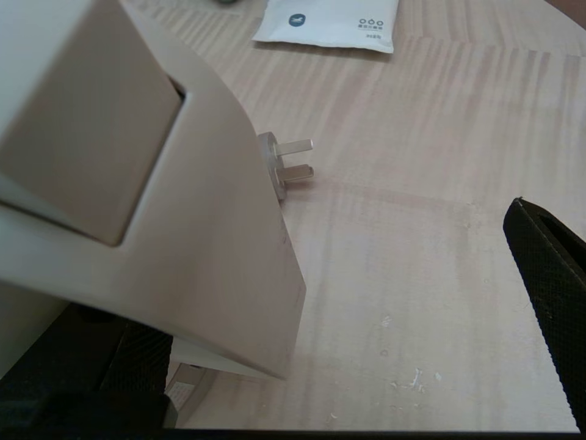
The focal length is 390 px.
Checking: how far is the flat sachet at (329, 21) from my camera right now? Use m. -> 0.265
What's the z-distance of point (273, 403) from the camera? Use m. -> 0.194
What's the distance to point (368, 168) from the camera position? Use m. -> 0.240
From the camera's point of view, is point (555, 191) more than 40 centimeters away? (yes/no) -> no
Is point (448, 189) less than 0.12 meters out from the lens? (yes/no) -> no
